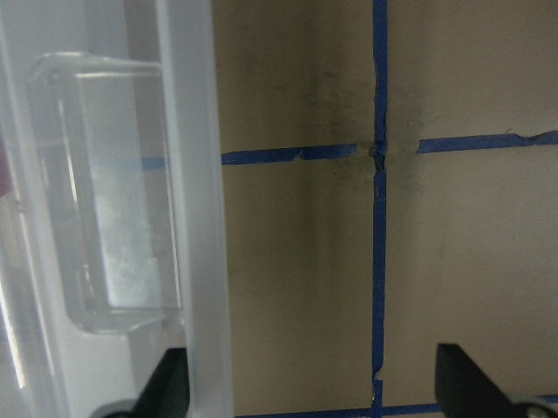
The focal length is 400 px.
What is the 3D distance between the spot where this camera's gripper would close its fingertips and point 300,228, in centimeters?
16.2

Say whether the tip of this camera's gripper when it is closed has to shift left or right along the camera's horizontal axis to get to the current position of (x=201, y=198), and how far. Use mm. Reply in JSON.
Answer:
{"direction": "left", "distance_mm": 41}

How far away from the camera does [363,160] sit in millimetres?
303

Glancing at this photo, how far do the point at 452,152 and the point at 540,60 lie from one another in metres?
0.087

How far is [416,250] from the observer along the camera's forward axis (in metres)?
0.323

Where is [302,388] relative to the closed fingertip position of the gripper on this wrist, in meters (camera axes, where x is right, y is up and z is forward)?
(0.006, -0.102, 0.196)

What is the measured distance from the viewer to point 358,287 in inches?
13.03

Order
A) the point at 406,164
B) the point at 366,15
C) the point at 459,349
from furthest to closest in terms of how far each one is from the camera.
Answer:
the point at 406,164 > the point at 366,15 > the point at 459,349

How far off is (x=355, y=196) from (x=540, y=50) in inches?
6.52

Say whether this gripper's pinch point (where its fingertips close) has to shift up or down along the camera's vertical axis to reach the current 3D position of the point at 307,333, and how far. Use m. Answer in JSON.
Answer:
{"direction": "down", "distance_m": 0.048}

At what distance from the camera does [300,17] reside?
0.276 metres

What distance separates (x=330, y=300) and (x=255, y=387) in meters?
0.105

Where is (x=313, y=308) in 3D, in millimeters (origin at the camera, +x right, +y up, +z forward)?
(24, -85, 335)

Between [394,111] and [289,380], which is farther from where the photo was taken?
[289,380]

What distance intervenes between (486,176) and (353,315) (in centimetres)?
15.3

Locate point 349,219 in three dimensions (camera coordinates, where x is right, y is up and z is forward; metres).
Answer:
(0.051, -0.010, 0.315)

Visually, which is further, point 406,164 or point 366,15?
point 406,164

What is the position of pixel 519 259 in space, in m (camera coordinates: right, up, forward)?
(0.191, -0.044, 0.327)

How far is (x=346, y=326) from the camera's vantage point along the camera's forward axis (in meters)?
0.340

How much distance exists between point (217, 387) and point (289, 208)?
173 mm

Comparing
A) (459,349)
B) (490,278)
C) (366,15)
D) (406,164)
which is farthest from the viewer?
(490,278)

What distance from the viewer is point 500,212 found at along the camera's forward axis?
0.316m

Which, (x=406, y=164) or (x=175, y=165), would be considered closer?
(x=175, y=165)

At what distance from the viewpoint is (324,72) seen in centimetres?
28.6

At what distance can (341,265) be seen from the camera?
0.325 meters

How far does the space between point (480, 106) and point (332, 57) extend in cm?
11.5

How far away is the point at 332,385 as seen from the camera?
356 millimetres
